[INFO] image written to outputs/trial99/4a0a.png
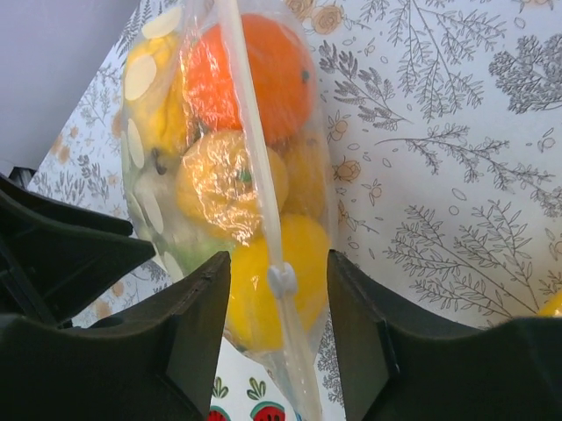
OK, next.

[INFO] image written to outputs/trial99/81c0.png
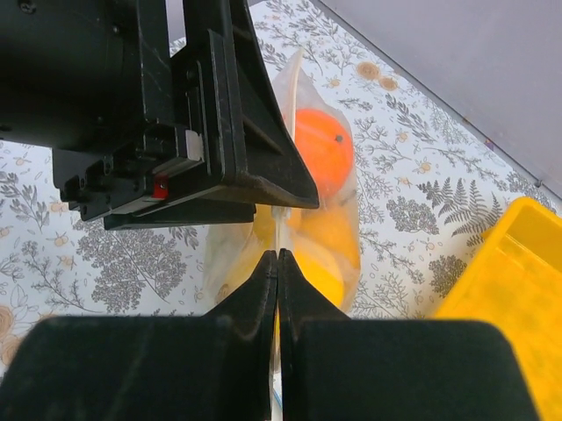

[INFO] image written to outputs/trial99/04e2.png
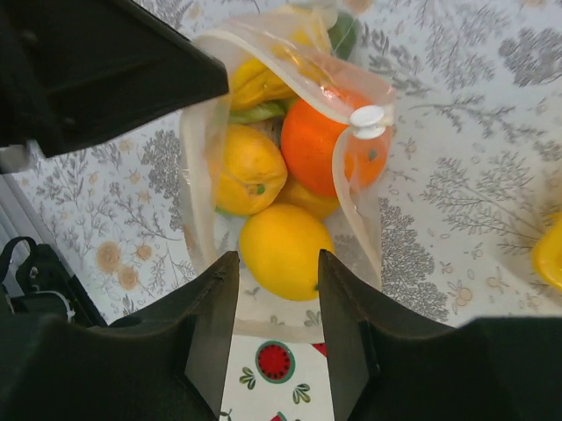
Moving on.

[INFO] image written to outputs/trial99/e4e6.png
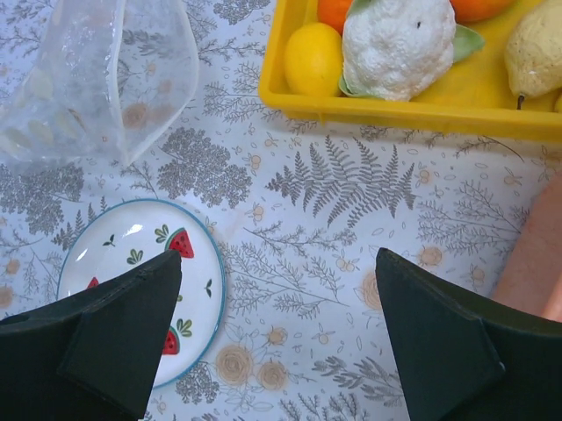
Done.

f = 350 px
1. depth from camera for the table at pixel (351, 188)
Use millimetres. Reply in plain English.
The depth of the table at pixel (351, 188) is 365 millimeters.
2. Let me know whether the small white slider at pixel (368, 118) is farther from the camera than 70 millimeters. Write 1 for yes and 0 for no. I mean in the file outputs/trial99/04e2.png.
1
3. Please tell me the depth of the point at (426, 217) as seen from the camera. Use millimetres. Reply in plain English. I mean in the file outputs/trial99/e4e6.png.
The z-distance from the camera to the point at (426, 217) is 343 millimeters.
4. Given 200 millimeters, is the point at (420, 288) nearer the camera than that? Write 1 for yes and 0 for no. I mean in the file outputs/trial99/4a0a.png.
0
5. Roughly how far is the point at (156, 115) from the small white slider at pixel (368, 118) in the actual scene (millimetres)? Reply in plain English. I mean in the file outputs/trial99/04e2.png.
Measured in 3D, the distance from the point at (156, 115) to the small white slider at pixel (368, 118) is 95 millimeters.
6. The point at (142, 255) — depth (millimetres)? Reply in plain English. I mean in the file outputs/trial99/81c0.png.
In camera coordinates, the point at (142, 255) has a depth of 407 millimeters.
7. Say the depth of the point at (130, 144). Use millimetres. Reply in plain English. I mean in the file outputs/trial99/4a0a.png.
Relative to the camera, the point at (130, 144) sits at a depth of 217 millimeters.
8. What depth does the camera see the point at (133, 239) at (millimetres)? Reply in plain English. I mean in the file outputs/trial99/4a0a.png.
The picture puts the point at (133, 239) at a depth of 247 millimeters.
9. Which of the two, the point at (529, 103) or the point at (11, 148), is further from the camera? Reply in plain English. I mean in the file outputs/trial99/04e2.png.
Seen from the camera, of the point at (529, 103) and the point at (11, 148) the further one is the point at (529, 103).
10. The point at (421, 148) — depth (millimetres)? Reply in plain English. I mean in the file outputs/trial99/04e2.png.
By my estimate, the point at (421, 148) is 320 millimeters from the camera.
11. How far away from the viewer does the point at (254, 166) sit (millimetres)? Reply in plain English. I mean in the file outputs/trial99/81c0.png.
From the lens, the point at (254, 166) is about 138 millimeters away.
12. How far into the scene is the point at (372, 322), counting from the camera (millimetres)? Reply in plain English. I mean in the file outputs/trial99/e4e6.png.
The point at (372, 322) appears at a camera distance of 335 millimeters.
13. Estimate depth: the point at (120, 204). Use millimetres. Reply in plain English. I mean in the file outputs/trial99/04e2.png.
The point at (120, 204) appears at a camera distance of 431 millimeters.
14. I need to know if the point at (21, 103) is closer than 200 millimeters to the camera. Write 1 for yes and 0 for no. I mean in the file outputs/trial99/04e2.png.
1
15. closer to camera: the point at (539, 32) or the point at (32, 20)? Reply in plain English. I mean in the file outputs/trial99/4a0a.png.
Of the point at (539, 32) and the point at (32, 20), the one in front from the camera's view is the point at (539, 32).
